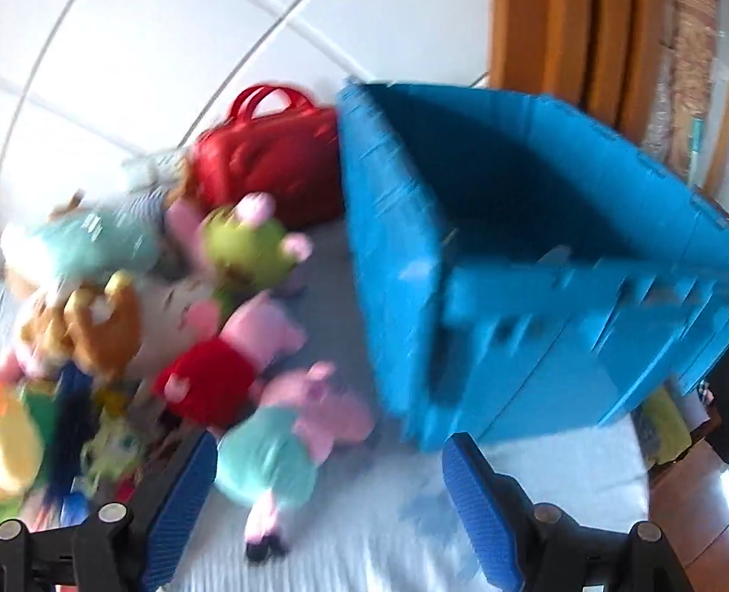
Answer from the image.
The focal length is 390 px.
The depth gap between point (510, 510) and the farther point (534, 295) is 13.7cm.
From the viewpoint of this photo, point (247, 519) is 36.3cm away.
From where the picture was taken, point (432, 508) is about 38.1cm away.
